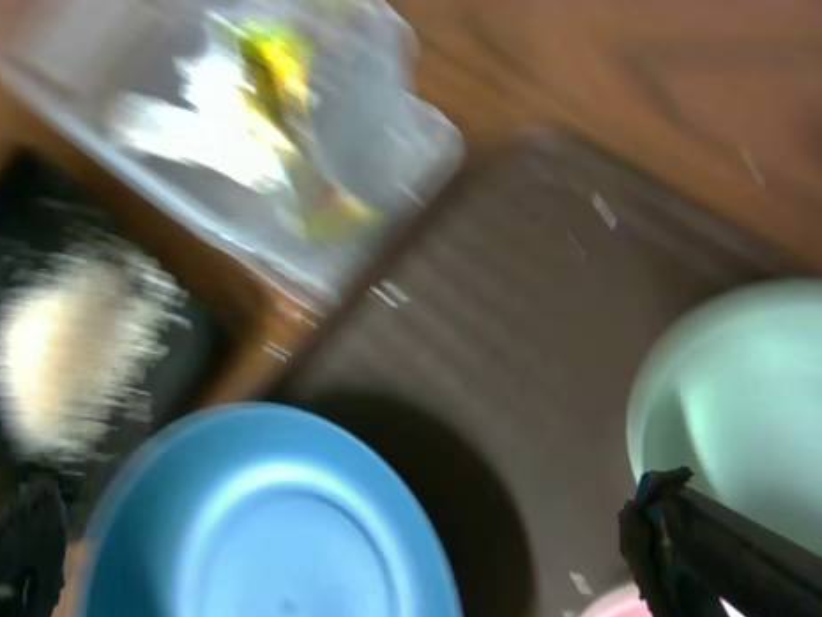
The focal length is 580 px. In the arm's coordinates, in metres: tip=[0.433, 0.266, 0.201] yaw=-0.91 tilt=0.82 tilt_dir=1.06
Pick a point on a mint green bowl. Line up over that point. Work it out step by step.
Mint green bowl: at (768, 405)
Going straight down, the gripper lands at: (502, 510)
Gap right in the image ≈ 0.115 m
Gap up in the image ≈ 0.044 m
Image right, in the arm's axes = (cos(yaw), sin(yaw)) = (cos(-0.91), sin(-0.91)) = (0.614, -0.790)
Image up, in the arm's axes = (-sin(yaw), cos(yaw)) = (0.790, 0.614)
Move = gap right · image right + gap up · image up = 0.115 · (0.614, -0.790) + 0.044 · (0.790, 0.614) = (0.105, -0.064) m
Goal = tip + move = (0.433, 0.266) + (0.105, -0.064) = (0.538, 0.202) m
Length of the move = √(0.105² + (-0.064)²) = 0.123 m
Lined up before moving (within 0.02 m)? 0.123 ≥ 0.02, so no
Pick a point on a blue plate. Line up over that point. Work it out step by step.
Blue plate: at (260, 536)
Going straight down, the gripper lands at: (502, 510)
Gap right in the image ≈ -0.133 m
Gap up in the image ≈ -0.015 m
Image right, in the arm's axes = (cos(yaw), sin(yaw)) = (cos(-0.91), sin(-0.91)) = (0.614, -0.790)
Image up, in the arm's axes = (-sin(yaw), cos(yaw)) = (0.790, 0.614)
Move = gap right · image right + gap up · image up = -0.133 · (0.614, -0.790) + (-0.015) · (0.790, 0.614) = (-0.094, 0.096) m
Goal = tip + move = (0.433, 0.266) + (-0.094, 0.096) = (0.339, 0.362) m
Length of the move = √((-0.094)² + 0.096²) = 0.134 m
Lined up before moving (within 0.02 m)? 0.134 ≥ 0.02, so no
